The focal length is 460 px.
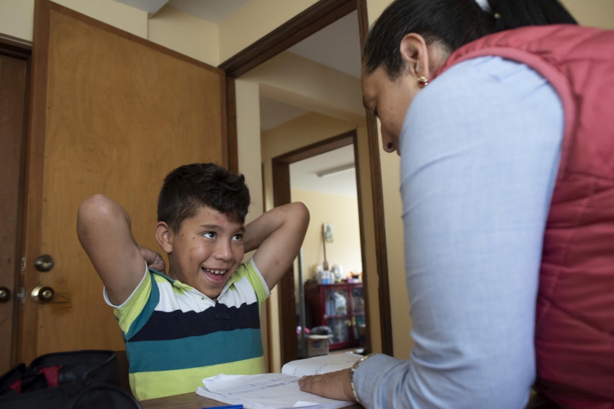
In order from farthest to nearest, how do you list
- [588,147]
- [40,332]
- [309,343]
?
[309,343] > [40,332] > [588,147]

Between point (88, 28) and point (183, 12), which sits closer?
point (88, 28)

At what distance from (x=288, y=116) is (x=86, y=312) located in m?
2.76

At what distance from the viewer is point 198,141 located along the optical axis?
2521mm

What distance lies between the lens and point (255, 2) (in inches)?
105

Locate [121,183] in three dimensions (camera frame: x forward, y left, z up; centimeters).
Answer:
(214, 86, 10)

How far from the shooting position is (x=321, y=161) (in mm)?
6031

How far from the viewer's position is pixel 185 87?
2529 mm

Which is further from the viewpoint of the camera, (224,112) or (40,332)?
(224,112)

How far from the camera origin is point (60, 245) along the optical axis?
1.88 metres

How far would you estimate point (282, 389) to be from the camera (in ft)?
2.42

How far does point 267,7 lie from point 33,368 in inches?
93.8

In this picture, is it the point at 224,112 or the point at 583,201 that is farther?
the point at 224,112

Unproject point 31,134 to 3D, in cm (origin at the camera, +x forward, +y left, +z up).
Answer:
(186, 112, 28)

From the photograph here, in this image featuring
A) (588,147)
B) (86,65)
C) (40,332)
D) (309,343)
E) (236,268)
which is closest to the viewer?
(588,147)

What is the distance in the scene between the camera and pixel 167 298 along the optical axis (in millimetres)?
1165

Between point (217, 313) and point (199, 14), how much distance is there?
215 cm

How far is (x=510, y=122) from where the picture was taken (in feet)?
1.44

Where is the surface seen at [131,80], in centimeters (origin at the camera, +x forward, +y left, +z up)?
(228, 87, 61)

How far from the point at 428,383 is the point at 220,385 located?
0.44 metres

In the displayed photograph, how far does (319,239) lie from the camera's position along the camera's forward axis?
25.1 feet

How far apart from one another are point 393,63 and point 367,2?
1.50 m

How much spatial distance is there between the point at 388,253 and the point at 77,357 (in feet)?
4.82
